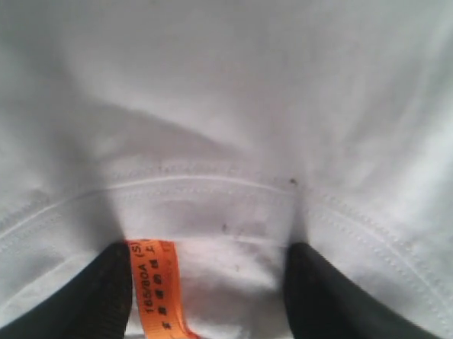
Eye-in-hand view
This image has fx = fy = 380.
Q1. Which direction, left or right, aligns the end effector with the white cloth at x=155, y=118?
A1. left

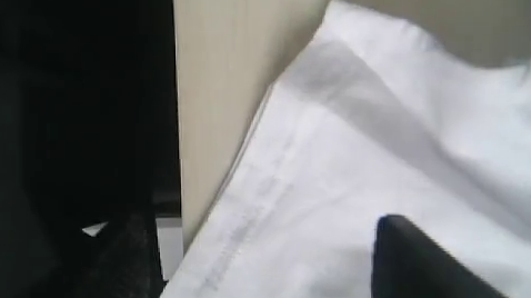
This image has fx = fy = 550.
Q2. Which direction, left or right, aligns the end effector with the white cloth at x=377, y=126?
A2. right

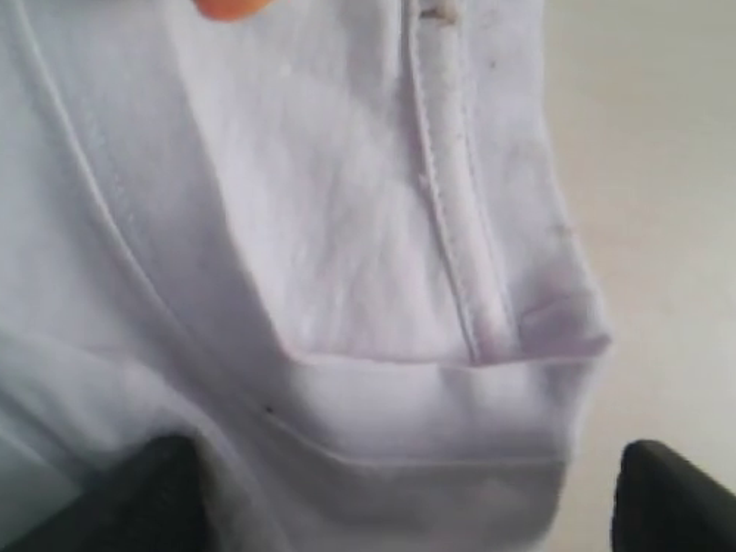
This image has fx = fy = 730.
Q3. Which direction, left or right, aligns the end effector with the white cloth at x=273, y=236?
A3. left

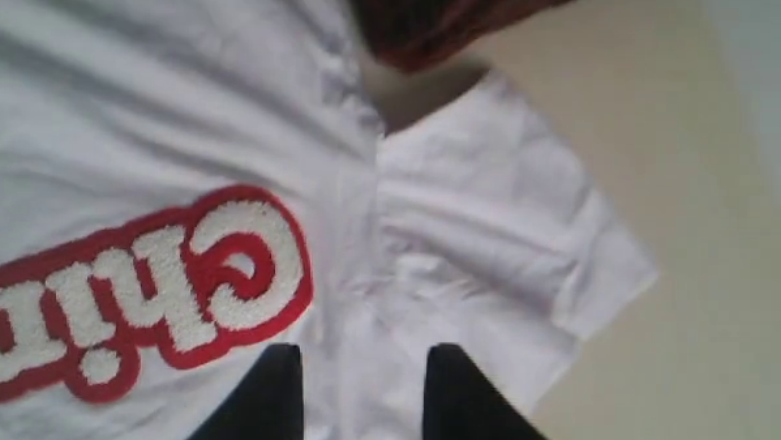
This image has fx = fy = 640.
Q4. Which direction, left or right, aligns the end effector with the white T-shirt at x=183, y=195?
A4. left

